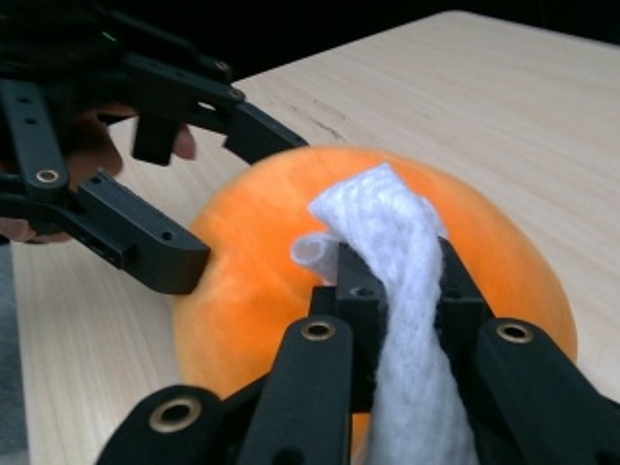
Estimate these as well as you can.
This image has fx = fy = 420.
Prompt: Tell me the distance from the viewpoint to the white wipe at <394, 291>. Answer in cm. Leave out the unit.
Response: 8.0

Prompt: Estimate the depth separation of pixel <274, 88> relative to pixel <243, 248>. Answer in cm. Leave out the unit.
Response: 36.2

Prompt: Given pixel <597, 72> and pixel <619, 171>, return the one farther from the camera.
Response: pixel <597, 72>

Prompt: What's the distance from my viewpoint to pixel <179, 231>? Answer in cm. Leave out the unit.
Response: 12.7

